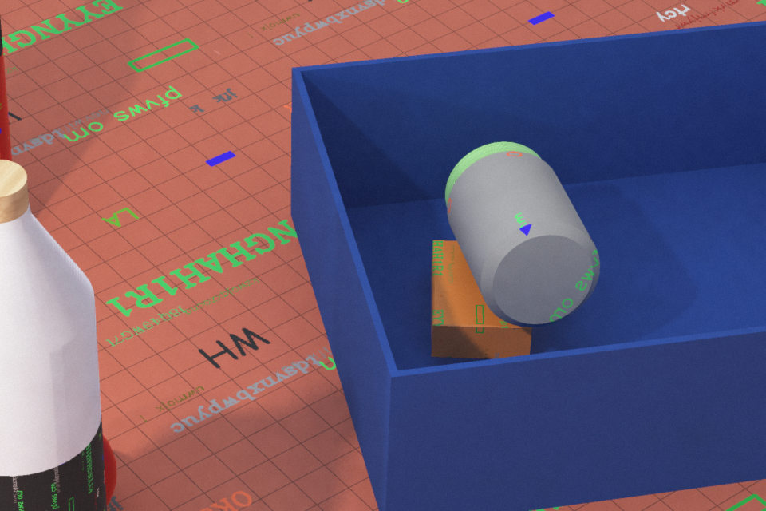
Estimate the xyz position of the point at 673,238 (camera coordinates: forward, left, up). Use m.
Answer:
(1.677, -0.194, 0.011)

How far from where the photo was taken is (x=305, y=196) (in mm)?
1618

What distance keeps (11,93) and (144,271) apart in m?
0.223

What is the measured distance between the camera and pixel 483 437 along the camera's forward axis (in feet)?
4.701

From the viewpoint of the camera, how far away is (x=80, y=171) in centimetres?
171.9

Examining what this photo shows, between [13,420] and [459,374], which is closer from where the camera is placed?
[13,420]

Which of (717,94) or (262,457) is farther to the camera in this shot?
(717,94)

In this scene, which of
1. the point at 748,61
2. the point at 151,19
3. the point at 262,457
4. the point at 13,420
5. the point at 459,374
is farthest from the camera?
the point at 151,19

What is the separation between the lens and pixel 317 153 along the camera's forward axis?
1552 mm

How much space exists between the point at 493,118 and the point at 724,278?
185 millimetres

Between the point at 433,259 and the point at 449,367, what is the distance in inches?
8.72

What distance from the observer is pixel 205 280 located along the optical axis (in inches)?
64.31

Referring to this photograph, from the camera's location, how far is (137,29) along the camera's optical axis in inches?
72.92

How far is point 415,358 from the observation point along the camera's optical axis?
5.171ft

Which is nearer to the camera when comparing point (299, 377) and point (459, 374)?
point (459, 374)

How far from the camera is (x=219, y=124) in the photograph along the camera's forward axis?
5.792 ft

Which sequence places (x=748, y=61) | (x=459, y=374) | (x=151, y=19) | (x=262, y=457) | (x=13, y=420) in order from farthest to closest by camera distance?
(x=151, y=19)
(x=748, y=61)
(x=262, y=457)
(x=459, y=374)
(x=13, y=420)

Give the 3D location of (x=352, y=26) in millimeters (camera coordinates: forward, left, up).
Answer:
(1864, 23, 169)

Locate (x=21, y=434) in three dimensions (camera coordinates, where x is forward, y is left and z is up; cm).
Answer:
(125.3, 18.0, -8.9)

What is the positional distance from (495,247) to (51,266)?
359 mm

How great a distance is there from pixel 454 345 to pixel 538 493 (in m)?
0.137

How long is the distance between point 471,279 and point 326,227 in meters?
0.107

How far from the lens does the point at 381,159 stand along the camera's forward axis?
1.670 meters
